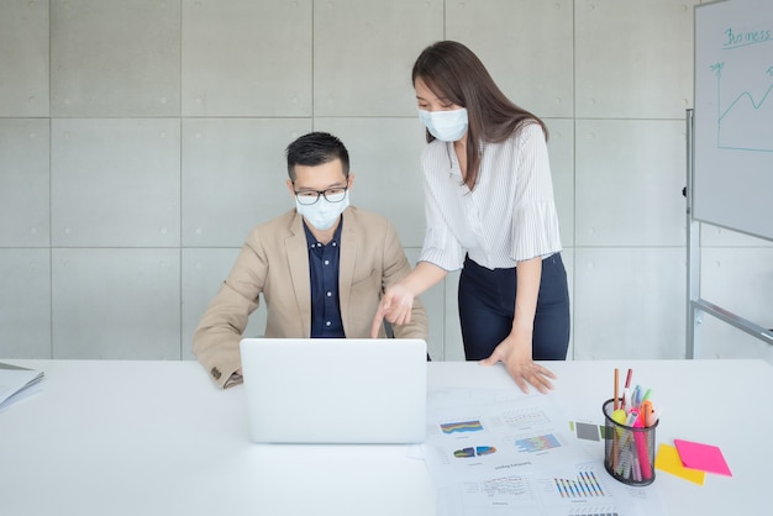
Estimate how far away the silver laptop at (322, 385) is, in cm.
110.3
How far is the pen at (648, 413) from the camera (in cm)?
103.1
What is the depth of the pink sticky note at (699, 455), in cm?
108.2
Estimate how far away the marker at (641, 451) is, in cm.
100.6
